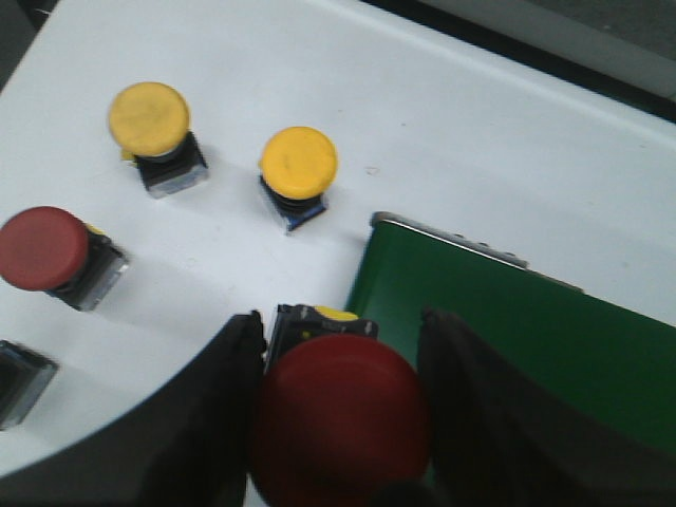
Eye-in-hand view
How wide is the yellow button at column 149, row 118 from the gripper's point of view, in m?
0.036 meters
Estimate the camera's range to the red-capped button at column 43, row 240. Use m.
0.228 meters
